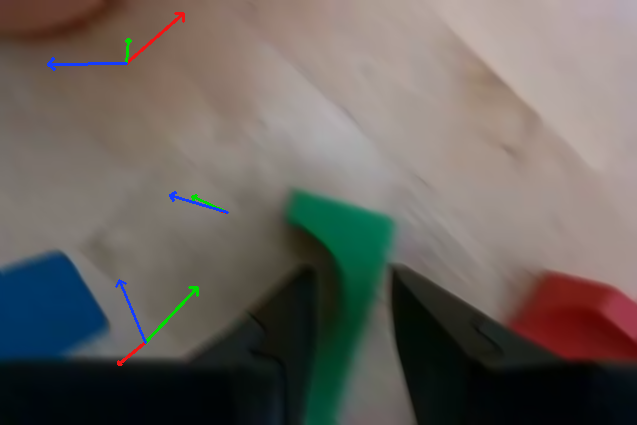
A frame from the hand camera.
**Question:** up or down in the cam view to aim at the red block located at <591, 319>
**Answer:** Camera frame says down.

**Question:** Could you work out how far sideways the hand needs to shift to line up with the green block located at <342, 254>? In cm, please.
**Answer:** I'd say 0.2 cm to the left.

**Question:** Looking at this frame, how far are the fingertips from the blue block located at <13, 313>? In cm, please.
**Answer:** Distance is 9.4 cm.

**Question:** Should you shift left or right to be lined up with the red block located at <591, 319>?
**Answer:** Right!

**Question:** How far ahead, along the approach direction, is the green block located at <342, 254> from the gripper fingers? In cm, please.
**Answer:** Looks like 0.8 cm.

